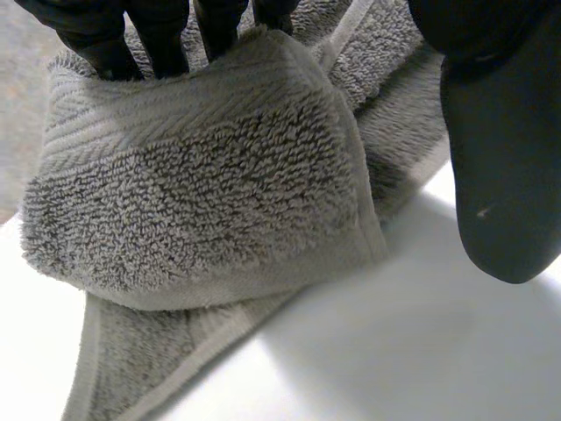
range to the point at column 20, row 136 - 56.4 cm
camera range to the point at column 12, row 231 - 51.3 cm
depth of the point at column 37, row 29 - 52.0 cm
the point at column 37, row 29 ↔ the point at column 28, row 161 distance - 21.1 cm
